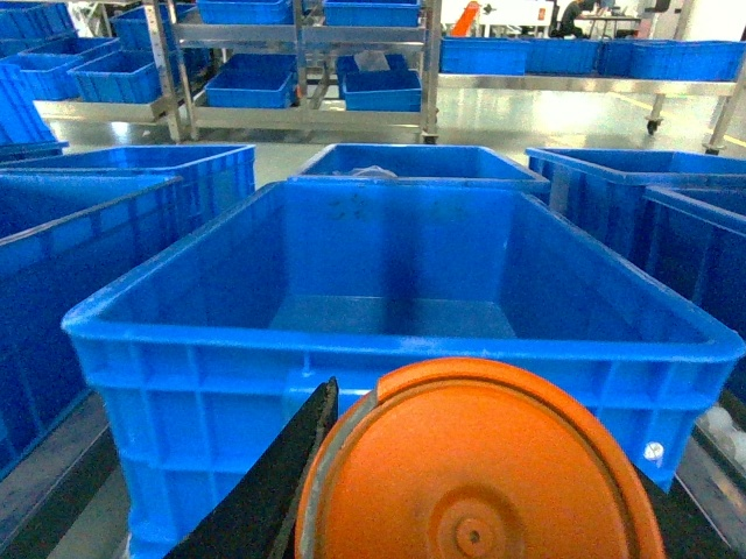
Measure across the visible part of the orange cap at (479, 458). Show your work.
Actual size ≈ 4.3 cm
Endpoints: (314, 458), (626, 458)
Size in the image = 626 - 314 = 312 px
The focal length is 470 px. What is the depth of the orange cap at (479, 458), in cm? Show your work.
Distance from the camera = focal length · actual size / size in the image = 470 · 4.3 / 312 = 6.5 cm
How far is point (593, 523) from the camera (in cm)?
6.1
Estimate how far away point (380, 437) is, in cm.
6.5
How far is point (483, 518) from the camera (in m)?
0.059
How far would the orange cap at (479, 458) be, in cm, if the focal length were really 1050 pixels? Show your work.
Distance from the camera = focal length · actual size / size in the image = 1050 · 4.3 / 312 = 14.5 cm
